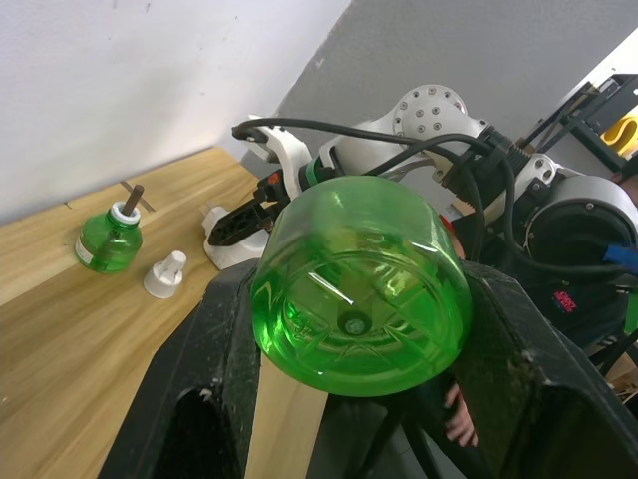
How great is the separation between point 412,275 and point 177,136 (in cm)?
43.4

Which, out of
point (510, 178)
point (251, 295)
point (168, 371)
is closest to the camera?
point (168, 371)

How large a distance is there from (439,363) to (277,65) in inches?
22.54

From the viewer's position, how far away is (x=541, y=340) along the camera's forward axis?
6.2 cm

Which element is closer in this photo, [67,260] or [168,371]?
[168,371]

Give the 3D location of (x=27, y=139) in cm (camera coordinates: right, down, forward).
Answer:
(-18.7, -6.3, 25.5)

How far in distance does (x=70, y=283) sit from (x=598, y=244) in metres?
0.362

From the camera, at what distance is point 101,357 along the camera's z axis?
262mm

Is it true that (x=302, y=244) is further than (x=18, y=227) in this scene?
No

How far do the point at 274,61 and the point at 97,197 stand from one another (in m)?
0.315

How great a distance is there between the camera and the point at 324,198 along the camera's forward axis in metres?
0.090

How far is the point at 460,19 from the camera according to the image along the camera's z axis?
620 mm

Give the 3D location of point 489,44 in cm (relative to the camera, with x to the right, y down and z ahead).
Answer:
(28.2, -30.8, 63.0)

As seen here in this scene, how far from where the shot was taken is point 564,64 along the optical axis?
63.2 cm

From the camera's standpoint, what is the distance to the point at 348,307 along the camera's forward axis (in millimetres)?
81

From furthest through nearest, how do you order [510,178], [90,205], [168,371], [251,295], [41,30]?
[90,205] → [510,178] → [41,30] → [251,295] → [168,371]

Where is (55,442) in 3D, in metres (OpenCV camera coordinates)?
(-0.142, 0.113, 0.214)

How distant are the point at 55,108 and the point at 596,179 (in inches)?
14.26

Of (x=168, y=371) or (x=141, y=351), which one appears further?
(x=141, y=351)

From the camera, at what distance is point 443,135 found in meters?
0.268

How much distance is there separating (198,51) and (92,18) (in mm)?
134

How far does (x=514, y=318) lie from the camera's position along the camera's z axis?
67 millimetres

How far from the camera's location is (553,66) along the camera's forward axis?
63.5 centimetres
